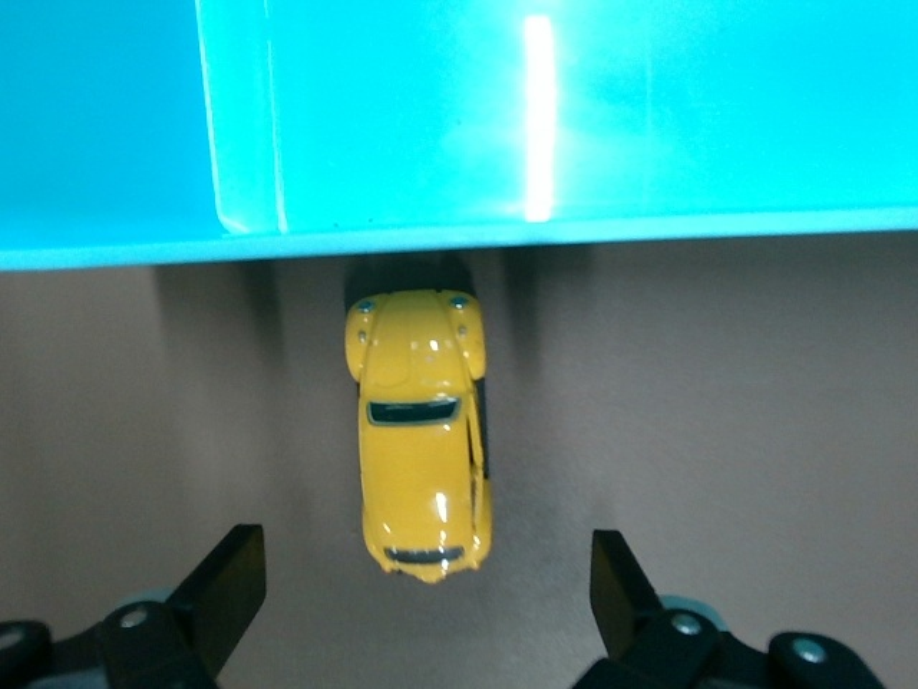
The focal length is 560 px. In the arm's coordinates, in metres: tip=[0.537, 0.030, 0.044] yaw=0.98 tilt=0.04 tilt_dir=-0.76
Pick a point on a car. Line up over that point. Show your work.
Car: pixel (416, 340)
Spot straight below the gripper: (433, 528)
Offset right in the picture ≈ -0.004 m
Offset up in the picture ≈ 0.062 m
Picture right, in the arm's axes = (cos(yaw), sin(yaw)) = (cos(0.98), sin(0.98)) = (0.557, 0.830)
Picture up, in the arm's axes = (-sin(yaw), cos(yaw)) = (-0.830, 0.557)
Move = offset right · picture right + offset up · picture up = -0.004 · (0.557, 0.830) + 0.062 · (-0.830, 0.557) = (-0.054, 0.031) m
New position = tip + move = (0.537, 0.030) + (-0.054, 0.031) = (0.483, 0.061) m
Distance to move = √((-0.054)² + 0.031²) = 0.062 m
Lined up before the move (within 0.02 m)? 0.062 ≥ 0.02, so no
